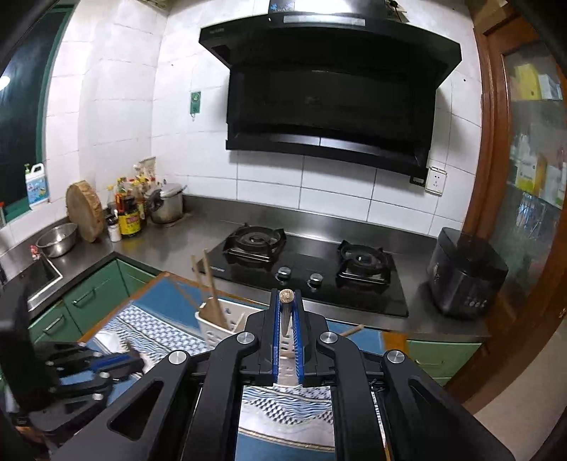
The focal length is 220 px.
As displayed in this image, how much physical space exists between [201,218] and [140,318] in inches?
30.35

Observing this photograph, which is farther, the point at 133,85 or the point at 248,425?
the point at 133,85

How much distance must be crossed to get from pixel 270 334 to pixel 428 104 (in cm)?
96.9

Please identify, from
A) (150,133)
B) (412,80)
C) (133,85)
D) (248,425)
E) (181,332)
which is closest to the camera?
(248,425)

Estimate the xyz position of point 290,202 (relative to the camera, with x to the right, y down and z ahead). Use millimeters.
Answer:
(39, -185, 1038)

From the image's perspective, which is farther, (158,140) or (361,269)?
(158,140)

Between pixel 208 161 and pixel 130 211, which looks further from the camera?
pixel 208 161

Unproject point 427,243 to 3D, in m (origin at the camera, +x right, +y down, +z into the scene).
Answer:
(0.702, 0.010, 0.888)

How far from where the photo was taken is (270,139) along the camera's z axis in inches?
35.03

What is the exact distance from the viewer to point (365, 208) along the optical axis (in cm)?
94.4

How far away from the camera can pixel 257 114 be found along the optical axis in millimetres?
811

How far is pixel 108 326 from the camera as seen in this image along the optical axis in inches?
15.78

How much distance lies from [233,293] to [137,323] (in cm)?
30.1

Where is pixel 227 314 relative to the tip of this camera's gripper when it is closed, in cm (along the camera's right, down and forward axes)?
(-10.4, 9.9, 25.2)

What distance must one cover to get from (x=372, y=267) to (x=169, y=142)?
1.25 metres

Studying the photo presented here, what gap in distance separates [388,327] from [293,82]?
94.2 cm

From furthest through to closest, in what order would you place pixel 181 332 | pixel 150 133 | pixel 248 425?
pixel 150 133, pixel 181 332, pixel 248 425

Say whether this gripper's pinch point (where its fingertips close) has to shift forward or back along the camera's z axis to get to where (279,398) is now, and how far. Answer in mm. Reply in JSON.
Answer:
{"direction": "forward", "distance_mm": 202}

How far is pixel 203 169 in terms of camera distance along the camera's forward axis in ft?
3.57

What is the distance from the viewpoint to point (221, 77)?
33.26 inches

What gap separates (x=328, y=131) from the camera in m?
0.81

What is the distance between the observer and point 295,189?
1.00 meters

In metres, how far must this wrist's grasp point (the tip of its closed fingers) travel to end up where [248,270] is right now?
0.64

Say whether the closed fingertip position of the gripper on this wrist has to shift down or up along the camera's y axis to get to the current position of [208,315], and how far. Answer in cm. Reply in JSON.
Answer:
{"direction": "down", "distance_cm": 9.6}

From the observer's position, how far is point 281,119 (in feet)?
2.62

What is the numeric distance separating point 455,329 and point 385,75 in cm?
95.4

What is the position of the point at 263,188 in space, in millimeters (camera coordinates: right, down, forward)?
(-93, -257, 1043)
